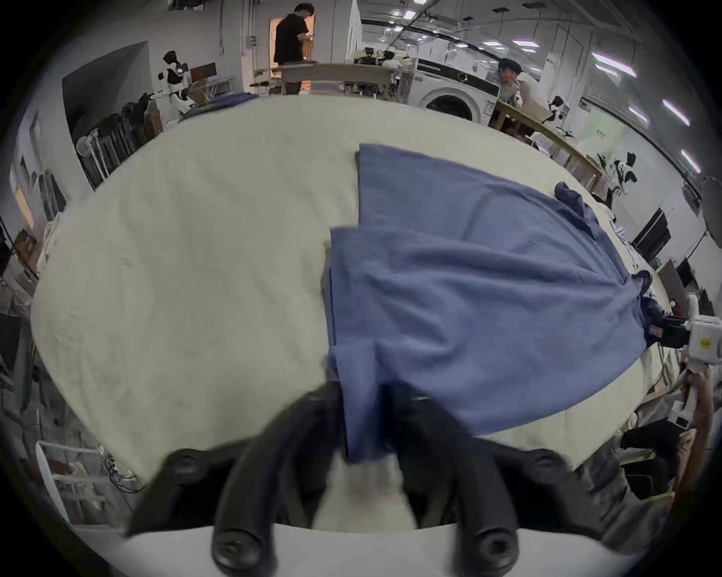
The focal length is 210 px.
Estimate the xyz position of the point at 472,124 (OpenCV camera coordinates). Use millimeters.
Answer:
(463, -689, 642)

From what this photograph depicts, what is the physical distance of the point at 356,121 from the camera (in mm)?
377

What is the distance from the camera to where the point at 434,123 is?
19.19 inches

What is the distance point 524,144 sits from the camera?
71.3cm

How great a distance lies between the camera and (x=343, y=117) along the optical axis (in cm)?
39.4

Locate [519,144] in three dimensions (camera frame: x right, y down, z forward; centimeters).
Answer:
(75.4, -69.3, 67.4)

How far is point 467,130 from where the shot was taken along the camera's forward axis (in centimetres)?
51.9

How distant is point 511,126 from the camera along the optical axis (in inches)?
53.30

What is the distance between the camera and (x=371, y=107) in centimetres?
51.2

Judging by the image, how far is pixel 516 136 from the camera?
1.415 meters

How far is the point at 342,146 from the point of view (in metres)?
0.278
